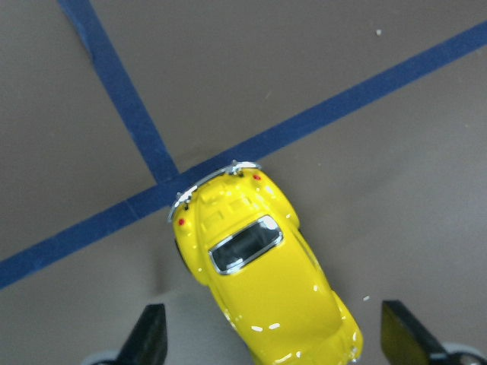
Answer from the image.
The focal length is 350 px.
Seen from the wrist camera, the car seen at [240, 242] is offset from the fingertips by 0.013 m to the left.
